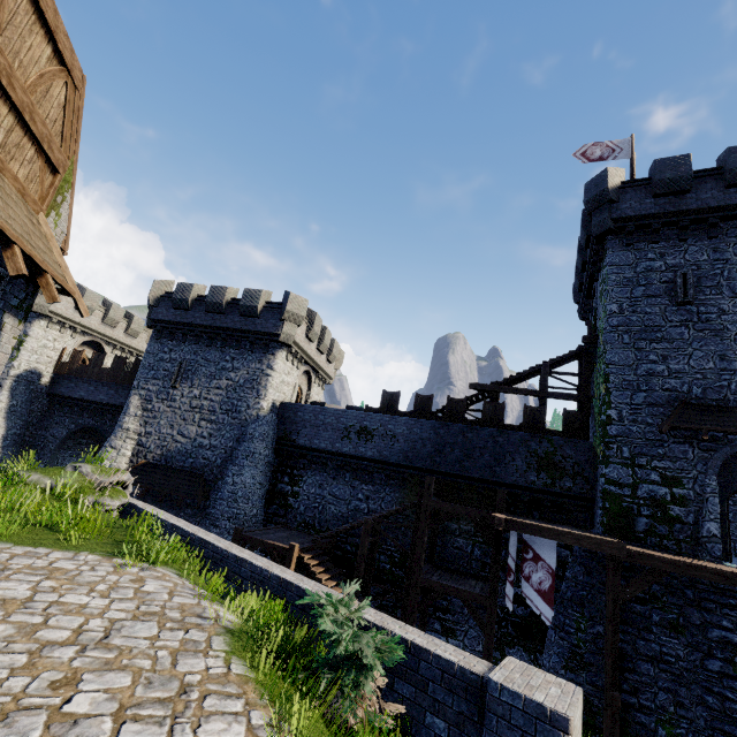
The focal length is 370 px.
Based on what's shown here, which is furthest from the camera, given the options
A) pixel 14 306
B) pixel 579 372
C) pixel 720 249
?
pixel 579 372

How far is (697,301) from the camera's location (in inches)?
614

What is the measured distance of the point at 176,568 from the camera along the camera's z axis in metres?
7.25

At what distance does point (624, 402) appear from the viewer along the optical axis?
1554cm

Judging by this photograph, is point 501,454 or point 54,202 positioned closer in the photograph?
point 54,202

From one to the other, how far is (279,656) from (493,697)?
2.88 meters

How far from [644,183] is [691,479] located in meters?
13.5

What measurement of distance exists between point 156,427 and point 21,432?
1314cm

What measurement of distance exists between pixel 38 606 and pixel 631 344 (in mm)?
19796

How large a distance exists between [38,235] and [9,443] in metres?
28.4

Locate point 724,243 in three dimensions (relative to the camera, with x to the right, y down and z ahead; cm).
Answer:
(1532, -537, 1584)

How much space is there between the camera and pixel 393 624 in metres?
6.23

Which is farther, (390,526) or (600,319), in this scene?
(390,526)

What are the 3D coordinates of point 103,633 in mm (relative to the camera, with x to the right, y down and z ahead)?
(-3039, 3039, 4219)

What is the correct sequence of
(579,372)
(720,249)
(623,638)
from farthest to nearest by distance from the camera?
(579,372), (720,249), (623,638)

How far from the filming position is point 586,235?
2033 centimetres

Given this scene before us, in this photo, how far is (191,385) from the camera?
2367cm

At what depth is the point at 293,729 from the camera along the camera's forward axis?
3.25m

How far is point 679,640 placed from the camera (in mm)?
12219

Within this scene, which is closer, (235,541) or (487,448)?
(235,541)

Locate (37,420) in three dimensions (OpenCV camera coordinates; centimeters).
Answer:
(-2561, 405, 2850)

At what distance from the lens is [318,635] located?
668 centimetres

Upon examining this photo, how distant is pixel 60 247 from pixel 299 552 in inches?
542
